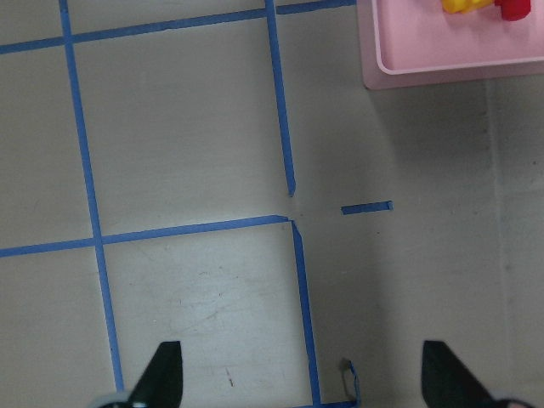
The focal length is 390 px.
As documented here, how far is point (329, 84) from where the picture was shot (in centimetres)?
46.2

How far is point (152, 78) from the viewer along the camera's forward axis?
1.529 feet

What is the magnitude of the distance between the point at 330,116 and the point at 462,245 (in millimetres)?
221

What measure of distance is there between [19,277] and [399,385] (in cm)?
48.7

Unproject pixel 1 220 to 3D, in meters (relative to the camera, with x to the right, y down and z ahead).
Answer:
(-0.334, 0.018, 0.480)

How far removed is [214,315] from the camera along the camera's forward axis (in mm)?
484

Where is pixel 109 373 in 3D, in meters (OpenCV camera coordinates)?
(-0.206, 0.209, 0.491)

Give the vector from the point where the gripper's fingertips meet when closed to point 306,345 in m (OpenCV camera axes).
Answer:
(0.027, 0.114, 0.323)

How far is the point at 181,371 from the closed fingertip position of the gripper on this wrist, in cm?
4.9

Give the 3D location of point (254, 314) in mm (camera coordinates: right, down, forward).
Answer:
(-24, 133, 482)

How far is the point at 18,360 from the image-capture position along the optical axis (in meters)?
0.491

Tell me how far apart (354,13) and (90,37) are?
0.310 metres

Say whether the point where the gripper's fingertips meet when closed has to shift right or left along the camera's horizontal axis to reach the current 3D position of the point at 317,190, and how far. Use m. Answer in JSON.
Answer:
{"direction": "right", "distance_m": 0.039}

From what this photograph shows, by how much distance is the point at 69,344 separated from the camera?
1.604 feet

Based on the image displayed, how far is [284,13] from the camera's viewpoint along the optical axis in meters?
0.457

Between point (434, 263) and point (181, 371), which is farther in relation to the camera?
point (434, 263)

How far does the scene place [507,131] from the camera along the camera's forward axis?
461mm

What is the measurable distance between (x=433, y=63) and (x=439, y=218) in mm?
181

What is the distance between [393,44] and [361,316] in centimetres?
32.3

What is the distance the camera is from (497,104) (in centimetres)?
45.9

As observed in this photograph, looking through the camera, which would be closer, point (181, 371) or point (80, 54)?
point (181, 371)

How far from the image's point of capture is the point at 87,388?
0.493m

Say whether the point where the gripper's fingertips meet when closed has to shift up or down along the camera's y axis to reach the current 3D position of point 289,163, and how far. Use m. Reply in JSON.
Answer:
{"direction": "up", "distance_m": 0.108}

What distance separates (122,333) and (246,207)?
21.9 cm

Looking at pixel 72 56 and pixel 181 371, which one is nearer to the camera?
pixel 181 371
